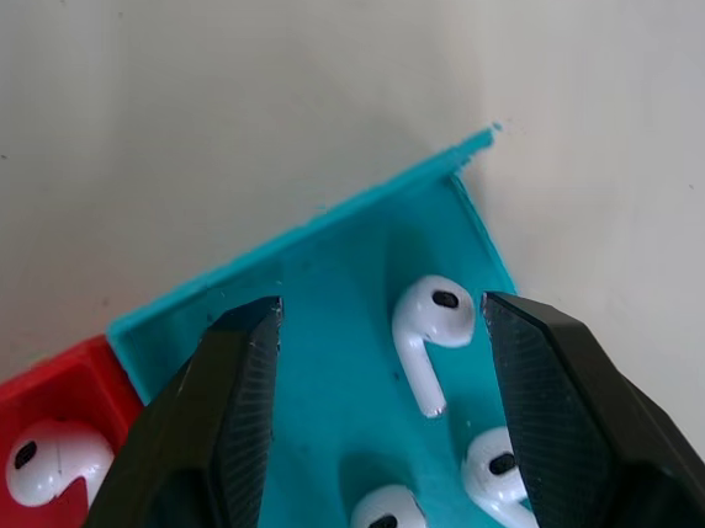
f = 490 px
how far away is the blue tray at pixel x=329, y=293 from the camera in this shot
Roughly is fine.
12 centimetres.
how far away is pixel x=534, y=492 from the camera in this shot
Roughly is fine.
8 centimetres.
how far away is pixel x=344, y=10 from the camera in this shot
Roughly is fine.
13 centimetres.
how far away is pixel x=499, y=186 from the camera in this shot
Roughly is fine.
14 centimetres.
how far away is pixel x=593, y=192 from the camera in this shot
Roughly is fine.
14 centimetres.
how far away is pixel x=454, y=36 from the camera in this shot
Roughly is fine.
14 centimetres.
